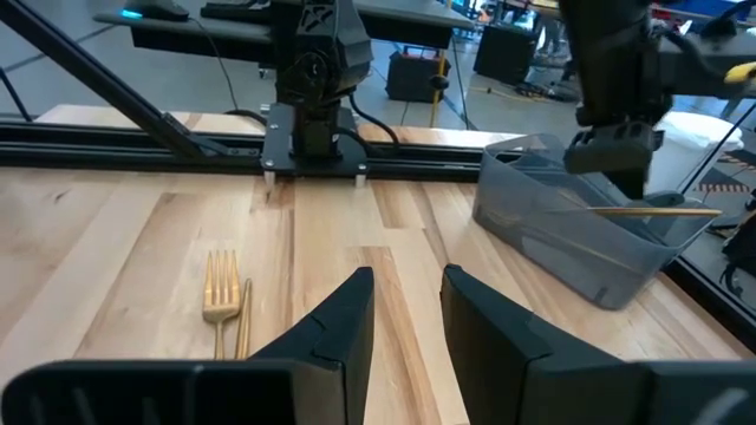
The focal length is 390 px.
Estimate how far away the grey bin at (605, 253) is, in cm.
33.8
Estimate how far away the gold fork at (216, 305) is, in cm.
28.5
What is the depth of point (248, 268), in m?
0.33
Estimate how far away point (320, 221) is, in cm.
39.7
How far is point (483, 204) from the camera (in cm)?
41.9
